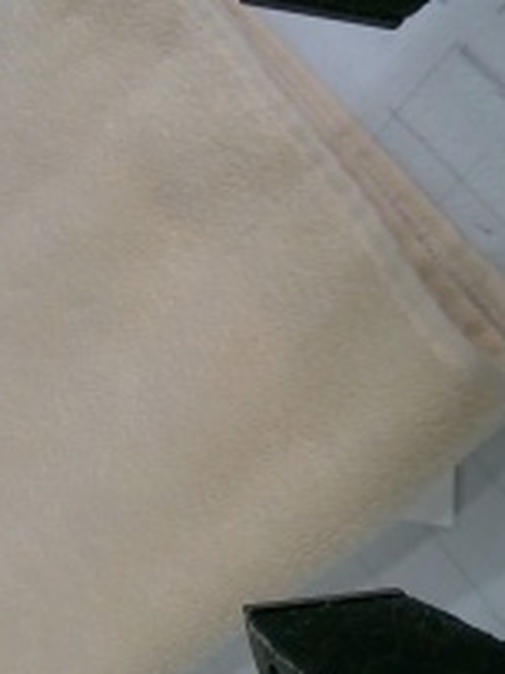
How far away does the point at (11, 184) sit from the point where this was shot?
~21.5 cm
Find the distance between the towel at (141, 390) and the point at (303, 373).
~5.1 cm
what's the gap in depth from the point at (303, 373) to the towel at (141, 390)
~3.1 cm
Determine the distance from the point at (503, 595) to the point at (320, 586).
~4.6 cm
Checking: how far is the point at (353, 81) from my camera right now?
~18.2 cm
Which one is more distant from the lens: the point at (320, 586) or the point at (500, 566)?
the point at (320, 586)
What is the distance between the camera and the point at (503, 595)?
~15.5 cm
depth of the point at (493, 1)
~16.2 cm
